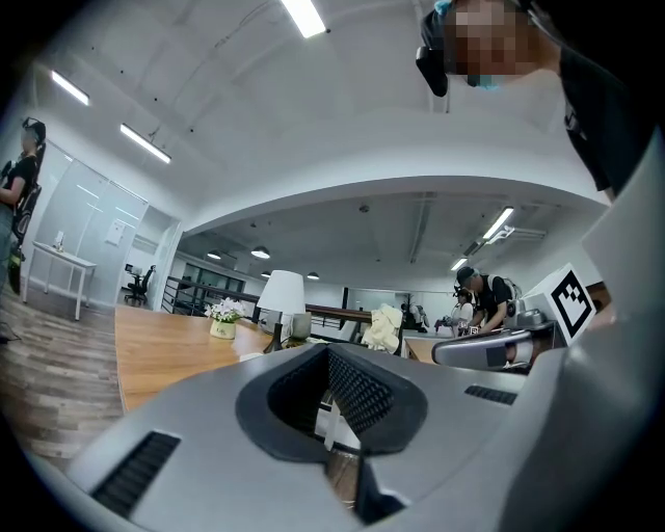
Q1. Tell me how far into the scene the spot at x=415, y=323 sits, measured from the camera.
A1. approx. 412 centimetres

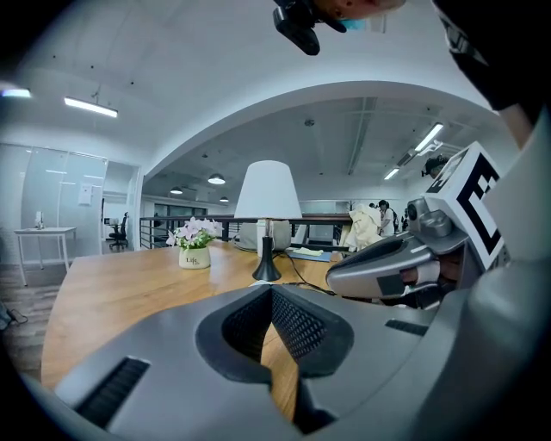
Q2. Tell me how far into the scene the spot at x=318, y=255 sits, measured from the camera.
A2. approx. 65 centimetres

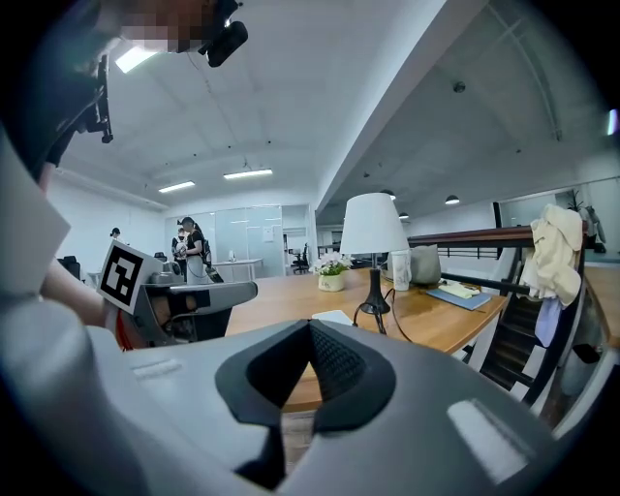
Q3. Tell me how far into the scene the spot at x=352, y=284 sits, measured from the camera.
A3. approx. 77 centimetres

